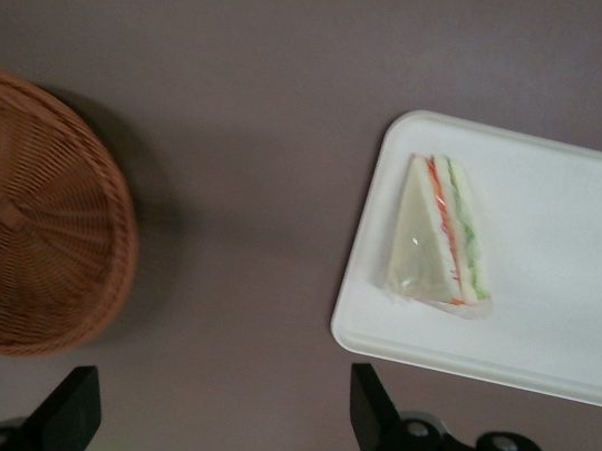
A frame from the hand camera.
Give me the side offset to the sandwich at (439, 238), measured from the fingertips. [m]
right by 0.169

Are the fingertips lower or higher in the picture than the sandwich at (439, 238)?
lower

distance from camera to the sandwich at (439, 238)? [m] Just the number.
0.422

